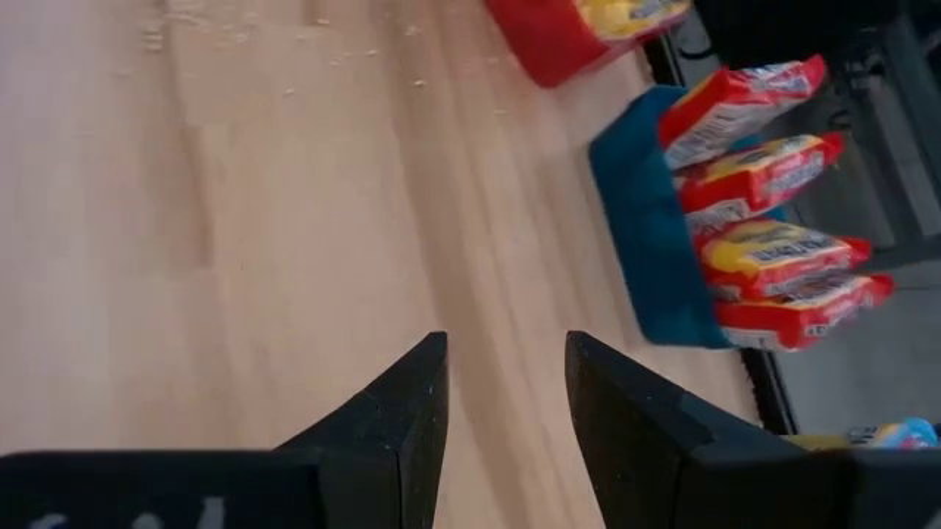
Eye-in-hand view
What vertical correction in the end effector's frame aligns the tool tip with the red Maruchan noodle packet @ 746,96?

0.053 metres up

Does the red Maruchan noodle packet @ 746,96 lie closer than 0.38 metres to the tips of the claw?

yes

